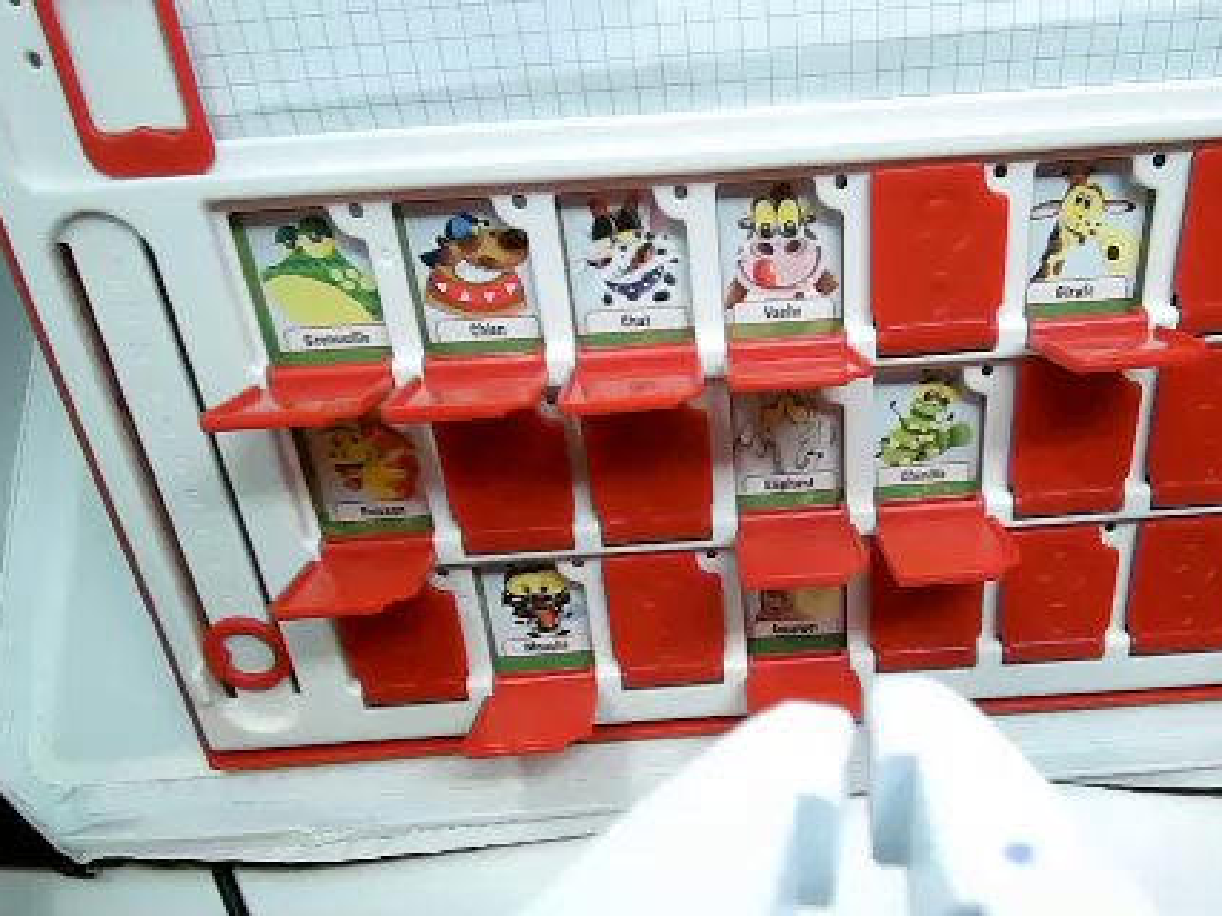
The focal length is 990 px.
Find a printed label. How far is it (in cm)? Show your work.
Location: (310, 281)
Opposite edges: (252, 299), (369, 270)
Size in pixels = sqrt((369 - 252)^2 + (299 - 270)^2) = 121 px
True size: about 2.5 cm
Depth = focal length * true size / size in pixels = 990 * 2.5 / 121 = 20.5 cm
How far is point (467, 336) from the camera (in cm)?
21.2
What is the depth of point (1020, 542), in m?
0.24
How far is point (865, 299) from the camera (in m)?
0.21
